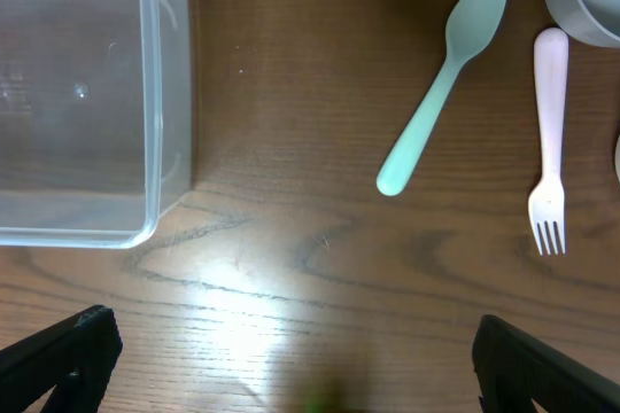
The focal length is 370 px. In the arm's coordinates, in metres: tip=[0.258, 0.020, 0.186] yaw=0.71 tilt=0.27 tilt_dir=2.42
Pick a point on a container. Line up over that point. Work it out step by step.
Container: at (60, 76)
Where the gripper would land: (301, 210)
Gap right in the picture ≈ -0.186 m
Gap up in the picture ≈ 0.102 m
Picture right, in the arm's axes = (cos(yaw), sin(yaw)) = (cos(0.71), sin(0.71)) = (0.758, 0.652)
Picture up, in the arm's axes = (-sin(yaw), cos(yaw)) = (-0.652, 0.758)
Move = gap right × picture right + gap up × picture up = -0.186 × (0.758, 0.652) + 0.102 × (-0.652, 0.758) = (-0.207, -0.044) m
Target = tip + move = (0.258, 0.020) + (-0.207, -0.044) = (0.051, -0.024) m
Length of the move = √((-0.207)² + (-0.044)²) = 0.212 m
Lined up already (within 0.02 m)? 0.212 ≥ 0.02, so no
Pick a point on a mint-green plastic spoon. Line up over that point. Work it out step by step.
Mint-green plastic spoon: at (473, 22)
Where the gripper would land: (301, 210)
Gap right in the picture ≈ 0.116 m
Gap up in the picture ≈ 0.135 m
Picture right, in the arm's axes = (cos(yaw), sin(yaw)) = (cos(0.71), sin(0.71)) = (0.758, 0.652)
Picture up, in the arm's axes = (-sin(yaw), cos(yaw)) = (-0.652, 0.758)
Move = gap right × picture right + gap up × picture up = 0.116 × (0.758, 0.652) + 0.135 × (-0.652, 0.758) = (0.000, 0.178) m
Target = tip + move = (0.258, 0.020) + (0.000, 0.178) = (0.258, 0.198) m
Length of the move = √(0.000² + 0.178²) = 0.178 m
Lined up already (within 0.02 m)? 0.178 ≥ 0.02, so no
